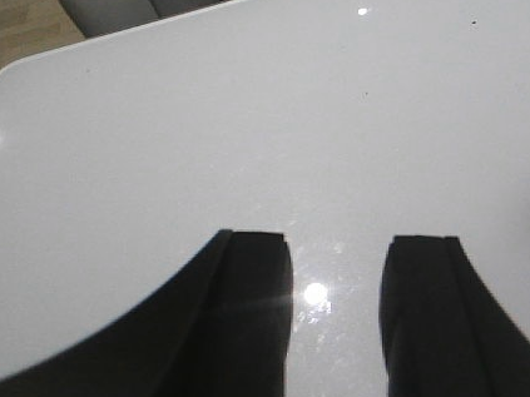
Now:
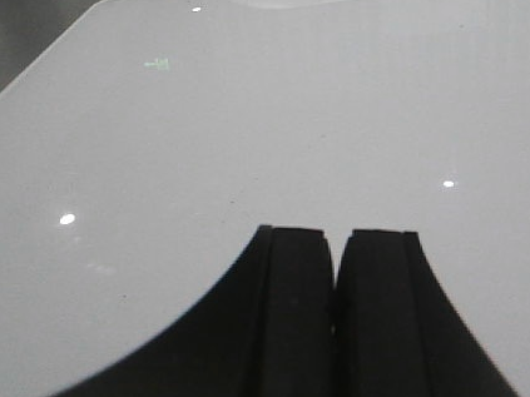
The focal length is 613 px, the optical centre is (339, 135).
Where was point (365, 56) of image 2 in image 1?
[287, 151]
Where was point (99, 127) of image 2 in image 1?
[64, 301]
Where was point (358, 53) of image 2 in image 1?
[280, 146]
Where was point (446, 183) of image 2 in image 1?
hidden
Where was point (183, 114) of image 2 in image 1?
[138, 270]
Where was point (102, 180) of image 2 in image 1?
hidden
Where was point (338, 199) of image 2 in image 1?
[303, 375]
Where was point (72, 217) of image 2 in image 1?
out of view
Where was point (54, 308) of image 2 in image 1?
out of view
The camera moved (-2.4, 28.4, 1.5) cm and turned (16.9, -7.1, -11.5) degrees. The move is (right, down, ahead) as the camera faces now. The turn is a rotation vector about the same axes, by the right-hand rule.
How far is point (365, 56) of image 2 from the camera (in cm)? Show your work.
Same point in image 1: (287, 151)
Lens distortion: small
Corrected for the turn = (287, 151) rotated by (-16.9, 7.1, 11.5) degrees = (341, 334)
Parallax in y = 334 − 56 = 278 px
Pixels from centre = 334 − 135 = 199 px
Depth = (focal length × move down − pixels from centre × move ahead) ÷ parallax = (613 × 28.4 − 199 × 1.5) ÷ 278 = (17409.2 − 298.5) ÷ 278 = 17110.7 ÷ 278 = 61.5 cm
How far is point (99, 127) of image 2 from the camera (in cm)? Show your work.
Same point in image 1: (64, 301)
Lens distortion: small
Corrected for the turn = (64, 301) rotated by (-16.9, 7.1, 11.5) degrees = (77, 444)
Parallax in y = 444 − 127 = 317 px
Pixels from centre = 444 − 135 = 309 px
Depth = (focal length × move down − pixels from centre × move ahead) ÷ parallax = (613 × 28.4 − 309 × 1.5) ÷ 317 = (17409.2 − 463.5) ÷ 317 = 16945.7 ÷ 317 = 53.5 cm
